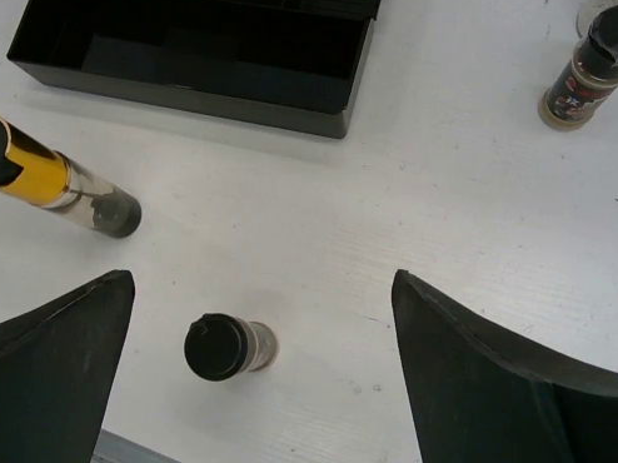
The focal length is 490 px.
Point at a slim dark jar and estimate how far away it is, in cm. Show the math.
Location: (218, 348)
Edge pixels: (231, 317), (231, 377)
Size in the image = 377 - 317 = 60 px
Actual size ≈ 3.6 cm
Depth = focal length · actual size / size in the image = 490 · 3.6 / 60 = 29.4 cm
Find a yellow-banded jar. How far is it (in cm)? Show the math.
Location: (36, 177)
Edge pixels: (32, 205), (59, 153)
Size in the image = √((59 - 32)² + (205 - 153)²) = 59 px
Actual size ≈ 4.0 cm
Depth = focal length · actual size / size in the image = 490 · 4.0 / 59 = 33.2 cm
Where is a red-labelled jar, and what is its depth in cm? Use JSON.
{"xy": [594, 70], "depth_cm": 31.6}
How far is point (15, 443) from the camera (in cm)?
8.6
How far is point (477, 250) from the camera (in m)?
0.385
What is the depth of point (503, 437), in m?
0.078
